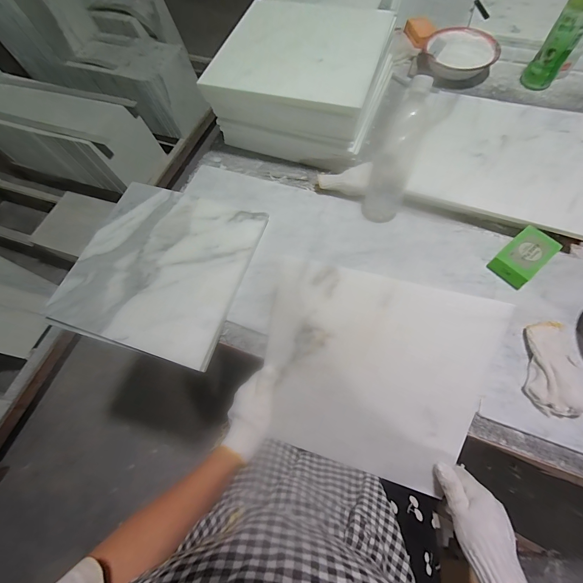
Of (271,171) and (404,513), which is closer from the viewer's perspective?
(404,513)

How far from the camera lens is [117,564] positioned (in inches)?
11.96

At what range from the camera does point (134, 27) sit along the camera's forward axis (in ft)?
5.023

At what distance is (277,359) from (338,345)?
0.099 meters

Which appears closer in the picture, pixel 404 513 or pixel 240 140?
pixel 404 513

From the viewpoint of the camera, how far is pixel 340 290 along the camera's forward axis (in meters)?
0.409

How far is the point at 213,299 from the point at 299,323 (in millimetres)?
153

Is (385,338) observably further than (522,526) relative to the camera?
No

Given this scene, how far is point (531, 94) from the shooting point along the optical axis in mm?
674

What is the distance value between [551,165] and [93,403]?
1.588m

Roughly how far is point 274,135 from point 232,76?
125 mm

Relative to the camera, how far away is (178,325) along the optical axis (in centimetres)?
46.1

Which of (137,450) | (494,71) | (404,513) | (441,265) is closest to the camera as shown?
(404,513)

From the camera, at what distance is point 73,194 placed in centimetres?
134.3

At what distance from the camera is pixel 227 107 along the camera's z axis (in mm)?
558

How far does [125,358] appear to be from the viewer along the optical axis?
121.7cm

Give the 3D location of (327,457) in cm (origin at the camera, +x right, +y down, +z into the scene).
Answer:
(5.7, 26.8, 47.0)

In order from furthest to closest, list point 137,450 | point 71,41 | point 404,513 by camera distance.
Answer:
point 71,41, point 137,450, point 404,513

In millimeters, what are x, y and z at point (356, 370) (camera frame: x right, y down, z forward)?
(97, 118, 433)

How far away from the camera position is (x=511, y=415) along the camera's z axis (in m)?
0.403

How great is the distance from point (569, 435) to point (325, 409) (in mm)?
323

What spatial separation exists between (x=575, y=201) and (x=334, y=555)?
63.0 cm

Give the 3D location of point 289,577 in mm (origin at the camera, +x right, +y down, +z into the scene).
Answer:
(-1, 190, 193)
